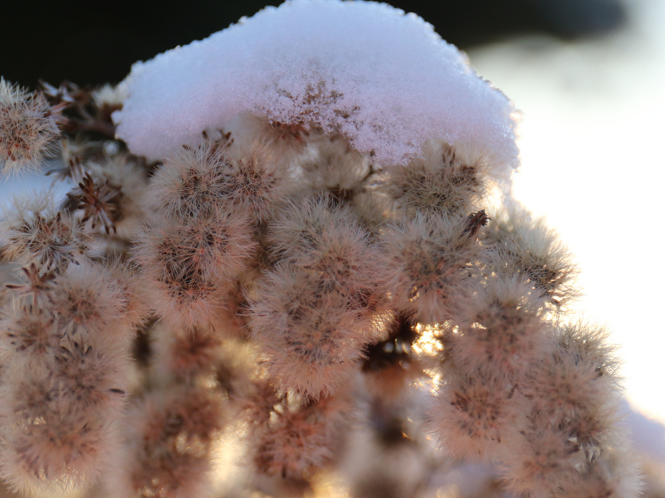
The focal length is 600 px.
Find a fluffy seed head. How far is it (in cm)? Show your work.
Location: (56, 417)
Edge pixels: (9, 485), (104, 351)
Size in the image = sqrt((104 - 9)^2 + (485 - 351)^2) = 164 px
Real size: about 1.2 cm
Distance from the camera = focal length * real size / size in the image = 600 * 1.2 / 164 = 4.4 cm
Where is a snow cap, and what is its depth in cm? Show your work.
Location: (320, 83)
Edge pixels: (127, 77), (510, 102)
Size in the image = sqrt((510 - 127)^2 + (102 - 77)^2) = 384 px
Real size: about 3.3 cm
Distance from the camera = focal length * real size / size in the image = 600 * 3.3 / 384 = 5.2 cm
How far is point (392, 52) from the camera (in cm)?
5.3
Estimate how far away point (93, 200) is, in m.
0.05
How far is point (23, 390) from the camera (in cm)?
4.4
